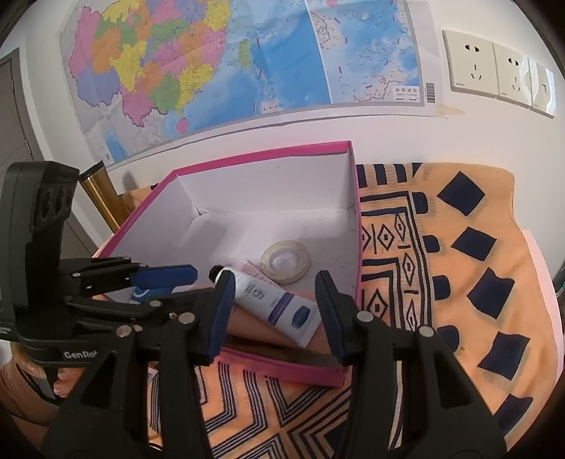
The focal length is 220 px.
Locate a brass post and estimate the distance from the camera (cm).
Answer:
[102, 201], 41.5 cm

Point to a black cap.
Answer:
[216,272]

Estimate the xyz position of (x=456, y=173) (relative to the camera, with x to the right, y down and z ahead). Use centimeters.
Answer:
(25.6, -6.8, 21.9)

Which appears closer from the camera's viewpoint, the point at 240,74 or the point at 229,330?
the point at 229,330

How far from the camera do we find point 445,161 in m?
0.238

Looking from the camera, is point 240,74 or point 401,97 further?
point 240,74

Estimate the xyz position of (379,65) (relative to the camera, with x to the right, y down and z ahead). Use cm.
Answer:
(13.3, -19.7, 19.8)

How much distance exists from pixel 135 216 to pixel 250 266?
0.184m

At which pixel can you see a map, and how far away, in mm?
(230, 59), 254 mm

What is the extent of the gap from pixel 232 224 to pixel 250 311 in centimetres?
20.9

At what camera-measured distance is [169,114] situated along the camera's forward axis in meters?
0.353

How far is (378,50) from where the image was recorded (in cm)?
18.4

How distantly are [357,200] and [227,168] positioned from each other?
0.697 feet

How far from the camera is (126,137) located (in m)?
0.433

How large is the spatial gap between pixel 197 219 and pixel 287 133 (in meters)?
0.224

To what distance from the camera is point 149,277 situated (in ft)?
0.501

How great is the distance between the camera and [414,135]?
0.239 metres

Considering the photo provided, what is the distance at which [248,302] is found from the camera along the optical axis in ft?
0.536

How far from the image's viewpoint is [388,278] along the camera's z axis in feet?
0.687

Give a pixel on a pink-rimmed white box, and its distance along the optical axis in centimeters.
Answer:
(247,157), 29.0 centimeters

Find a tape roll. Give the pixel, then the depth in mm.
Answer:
(285,261), 261 mm
